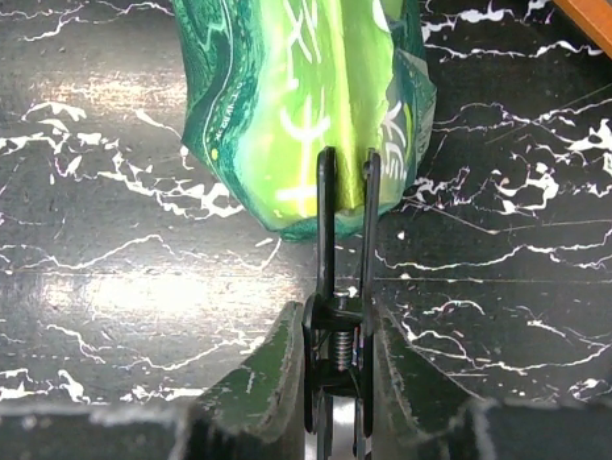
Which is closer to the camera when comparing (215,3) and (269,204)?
(269,204)

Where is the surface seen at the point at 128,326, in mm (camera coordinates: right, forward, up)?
(-114, 339, -62)

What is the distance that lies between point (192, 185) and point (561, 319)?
25.8 centimetres

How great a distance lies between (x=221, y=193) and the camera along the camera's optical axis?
1.114 ft

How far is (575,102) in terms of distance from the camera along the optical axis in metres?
0.333

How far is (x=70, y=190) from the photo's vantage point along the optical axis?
0.344m

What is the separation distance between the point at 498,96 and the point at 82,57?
10.66 inches

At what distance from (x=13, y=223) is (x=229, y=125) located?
212 millimetres

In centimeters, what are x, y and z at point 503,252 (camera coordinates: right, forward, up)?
(13.1, 33.1, -1.5)

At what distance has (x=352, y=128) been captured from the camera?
14.5cm

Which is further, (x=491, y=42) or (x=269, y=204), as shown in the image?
(x=491, y=42)

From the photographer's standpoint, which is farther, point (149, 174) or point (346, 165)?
point (149, 174)

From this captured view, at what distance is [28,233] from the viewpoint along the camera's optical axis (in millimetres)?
344

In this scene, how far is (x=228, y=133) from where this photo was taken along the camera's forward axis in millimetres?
208

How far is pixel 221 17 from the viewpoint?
0.216m

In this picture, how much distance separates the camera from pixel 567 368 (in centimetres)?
32.7

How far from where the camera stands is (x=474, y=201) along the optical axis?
33.3 centimetres

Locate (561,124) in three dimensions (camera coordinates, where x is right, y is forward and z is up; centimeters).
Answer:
(17.0, 33.2, 7.0)

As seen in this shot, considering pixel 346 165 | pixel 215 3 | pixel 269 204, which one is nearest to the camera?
pixel 346 165

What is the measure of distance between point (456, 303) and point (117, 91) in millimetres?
258

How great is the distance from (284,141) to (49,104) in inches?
9.32

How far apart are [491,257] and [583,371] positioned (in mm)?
99

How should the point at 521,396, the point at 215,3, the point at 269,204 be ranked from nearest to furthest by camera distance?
the point at 269,204
the point at 215,3
the point at 521,396
